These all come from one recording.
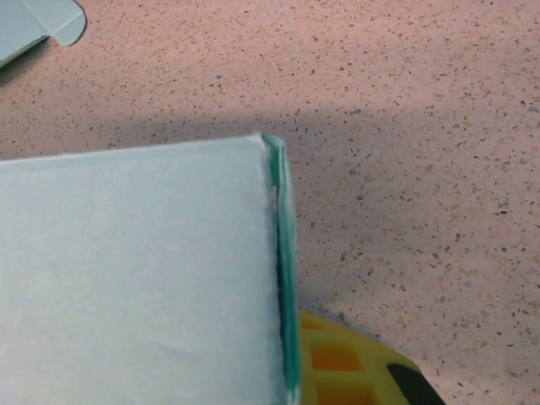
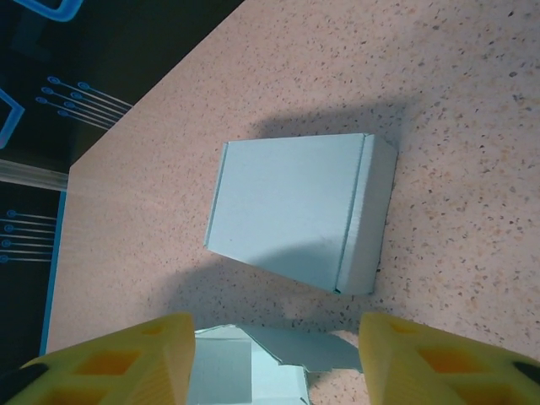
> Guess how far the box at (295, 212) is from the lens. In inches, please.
9.2
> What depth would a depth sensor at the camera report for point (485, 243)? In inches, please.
7.4
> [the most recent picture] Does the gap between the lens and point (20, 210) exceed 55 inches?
nope
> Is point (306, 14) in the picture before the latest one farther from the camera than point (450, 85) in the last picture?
yep
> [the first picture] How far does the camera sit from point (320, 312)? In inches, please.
6.9
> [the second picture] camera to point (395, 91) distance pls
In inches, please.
9.6
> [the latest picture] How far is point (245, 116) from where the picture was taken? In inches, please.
14.3
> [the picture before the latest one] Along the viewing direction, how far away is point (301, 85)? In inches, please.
9.2
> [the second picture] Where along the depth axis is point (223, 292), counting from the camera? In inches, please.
13.3
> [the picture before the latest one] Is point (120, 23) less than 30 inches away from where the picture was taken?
yep
